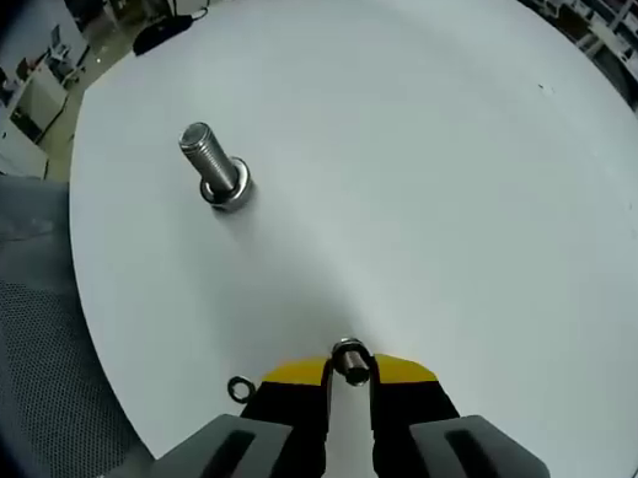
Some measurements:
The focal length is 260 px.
The extra depth of the surface at (264, 143) over the shiny silver-grey threaded stud seen at (214, 170) is 5 cm.
Between the surface at (188, 393) and the surface at (144, 291), the object deeper in the scene is the surface at (144, 291).
Out of the surface at (248, 43) and the small silver washer seen at (232, 396), the one further from the camera is the surface at (248, 43).
The depth of the surface at (234, 75) is 22 cm.
From where the picture was taken, the surface at (303, 160) is about 18 cm away.
Looking through the camera, the surface at (177, 283) is about 16 cm away.
In the real scene, the shiny silver-grey threaded stud seen at (214, 170) and the small silver washer seen at (232, 396) are separated by 14 cm, point to point.
